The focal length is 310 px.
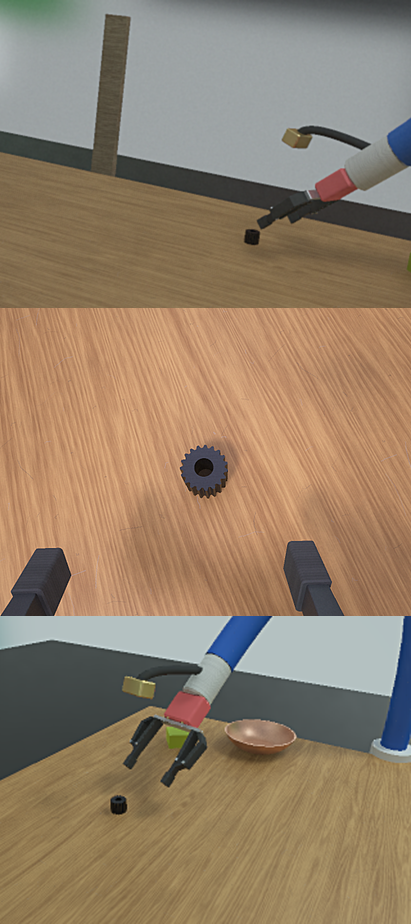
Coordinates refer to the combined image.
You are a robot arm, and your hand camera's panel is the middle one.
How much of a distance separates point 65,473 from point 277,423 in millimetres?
133

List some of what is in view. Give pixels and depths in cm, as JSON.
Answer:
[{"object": "gear", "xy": [201, 463], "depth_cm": 17.0}]

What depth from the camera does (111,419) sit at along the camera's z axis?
196 mm

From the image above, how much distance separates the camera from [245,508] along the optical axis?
174 millimetres

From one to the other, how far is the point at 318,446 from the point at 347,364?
0.061 m

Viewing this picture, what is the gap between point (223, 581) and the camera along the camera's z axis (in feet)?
0.533

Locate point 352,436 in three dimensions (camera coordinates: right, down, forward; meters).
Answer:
(0.088, -0.015, 0.183)

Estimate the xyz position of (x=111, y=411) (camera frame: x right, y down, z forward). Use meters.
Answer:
(-0.061, -0.032, 0.197)

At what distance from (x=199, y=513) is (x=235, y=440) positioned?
0.050 metres

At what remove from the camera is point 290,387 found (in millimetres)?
195

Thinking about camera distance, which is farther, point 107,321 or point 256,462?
point 107,321

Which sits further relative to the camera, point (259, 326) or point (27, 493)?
point (259, 326)

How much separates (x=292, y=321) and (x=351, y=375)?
0.055m

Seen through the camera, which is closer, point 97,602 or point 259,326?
point 97,602

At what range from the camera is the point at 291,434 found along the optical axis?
0.186 metres

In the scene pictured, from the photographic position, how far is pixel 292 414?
0.190 m

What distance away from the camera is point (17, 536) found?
0.176m

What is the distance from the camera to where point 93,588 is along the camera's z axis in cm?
16.5
